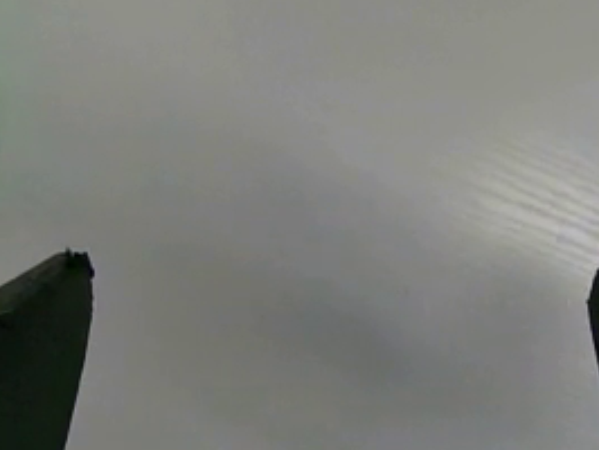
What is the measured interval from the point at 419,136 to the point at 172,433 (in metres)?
0.184

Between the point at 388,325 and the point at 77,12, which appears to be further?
the point at 77,12

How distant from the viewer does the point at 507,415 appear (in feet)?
1.312

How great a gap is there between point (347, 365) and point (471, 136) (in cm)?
12.1

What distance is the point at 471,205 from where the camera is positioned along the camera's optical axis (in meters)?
0.407

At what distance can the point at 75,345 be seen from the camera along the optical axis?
0.480 ft

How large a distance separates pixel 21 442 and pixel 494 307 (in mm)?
307

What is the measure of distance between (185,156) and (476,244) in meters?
0.148

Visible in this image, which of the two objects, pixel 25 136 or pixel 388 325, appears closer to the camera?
pixel 388 325

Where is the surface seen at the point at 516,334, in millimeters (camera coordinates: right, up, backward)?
(98, -49, -400)

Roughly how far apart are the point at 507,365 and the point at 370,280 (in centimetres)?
7.3

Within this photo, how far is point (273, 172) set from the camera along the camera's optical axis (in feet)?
1.413

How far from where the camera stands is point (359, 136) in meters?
0.421

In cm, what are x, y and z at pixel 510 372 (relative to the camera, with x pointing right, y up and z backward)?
(9.5, -6.6, -40.0)

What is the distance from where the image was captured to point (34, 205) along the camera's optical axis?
1.510ft

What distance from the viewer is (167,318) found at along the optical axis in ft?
1.445

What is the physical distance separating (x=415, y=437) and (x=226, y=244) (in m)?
0.127

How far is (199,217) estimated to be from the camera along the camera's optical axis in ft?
1.440

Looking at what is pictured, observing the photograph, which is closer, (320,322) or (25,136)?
(320,322)

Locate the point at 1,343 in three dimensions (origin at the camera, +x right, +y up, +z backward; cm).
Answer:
(-3.7, -1.4, -11.4)

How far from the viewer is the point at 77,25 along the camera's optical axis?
45.9cm
